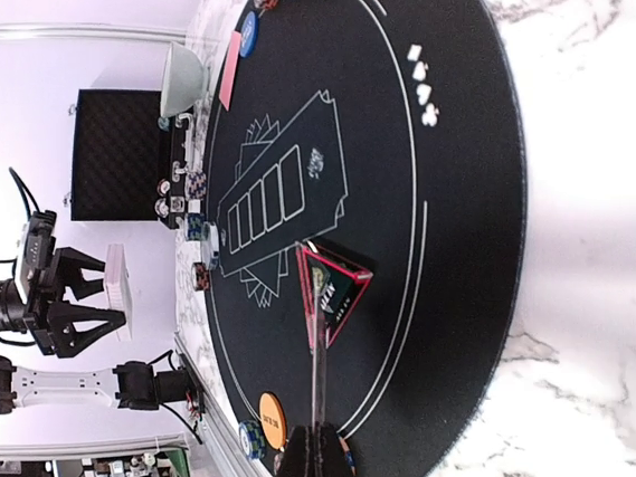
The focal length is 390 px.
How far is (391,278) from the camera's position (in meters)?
0.173

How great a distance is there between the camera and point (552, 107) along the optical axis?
10.2 cm

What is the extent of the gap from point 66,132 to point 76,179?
121 mm

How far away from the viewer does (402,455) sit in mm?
160

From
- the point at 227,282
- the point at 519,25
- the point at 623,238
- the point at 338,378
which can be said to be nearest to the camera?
the point at 623,238

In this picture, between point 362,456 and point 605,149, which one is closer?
point 605,149

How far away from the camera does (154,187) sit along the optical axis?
0.814 metres

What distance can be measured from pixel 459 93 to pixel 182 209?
1.921ft

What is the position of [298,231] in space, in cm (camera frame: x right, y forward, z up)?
(-1.3, 25.5, 0.4)

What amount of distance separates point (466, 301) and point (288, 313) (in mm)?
157

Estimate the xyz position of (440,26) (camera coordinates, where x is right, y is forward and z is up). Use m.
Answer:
(0.051, 0.139, 0.088)

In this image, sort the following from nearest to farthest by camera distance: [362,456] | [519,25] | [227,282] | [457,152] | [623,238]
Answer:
[623,238] < [519,25] < [457,152] < [362,456] < [227,282]

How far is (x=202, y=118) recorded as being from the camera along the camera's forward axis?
1.829ft

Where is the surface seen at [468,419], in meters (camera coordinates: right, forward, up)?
(0.059, 0.131, -0.070)

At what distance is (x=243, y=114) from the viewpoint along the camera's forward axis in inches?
14.36

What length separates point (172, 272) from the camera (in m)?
0.859

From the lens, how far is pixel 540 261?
11.0cm

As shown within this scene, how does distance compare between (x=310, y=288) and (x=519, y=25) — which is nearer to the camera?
(x=519, y=25)

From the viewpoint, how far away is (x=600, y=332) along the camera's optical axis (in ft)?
0.294

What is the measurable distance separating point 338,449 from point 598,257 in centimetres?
8.8

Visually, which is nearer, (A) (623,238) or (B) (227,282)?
(A) (623,238)

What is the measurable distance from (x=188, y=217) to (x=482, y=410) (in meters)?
0.453

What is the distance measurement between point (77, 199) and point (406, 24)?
2.677 feet
